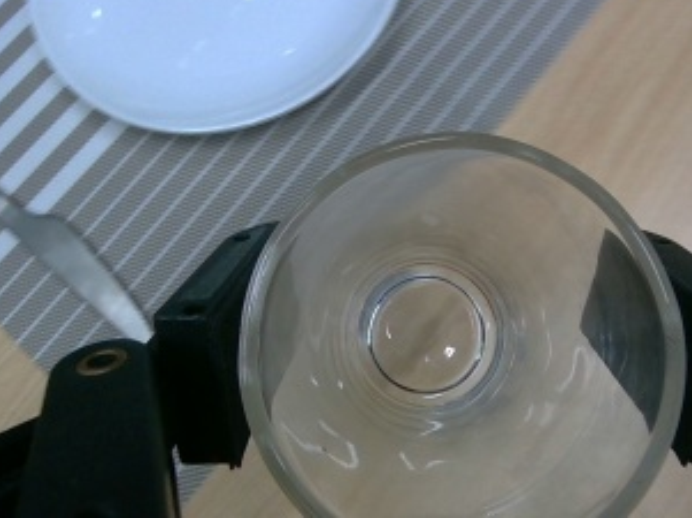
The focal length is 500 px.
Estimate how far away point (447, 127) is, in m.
0.247
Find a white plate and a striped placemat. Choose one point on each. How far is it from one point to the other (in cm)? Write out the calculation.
White plate: at (196, 49), depth ~ 26.0 cm
Striped placemat: at (155, 192), depth ~ 25.0 cm
Difference in the image plane ~ 7.7 cm
Depth difference = 26.0 - 25.0 = 1.0 cm
Straight-line distance = sqrt(difference in the image plane**2 + depth difference**2) = sqrt(7.7**2 + 1.0**2) = 7.8 cm
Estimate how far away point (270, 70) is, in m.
0.252
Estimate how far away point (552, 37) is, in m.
0.254
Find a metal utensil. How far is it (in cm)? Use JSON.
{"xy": [54, 242], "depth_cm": 24.6}
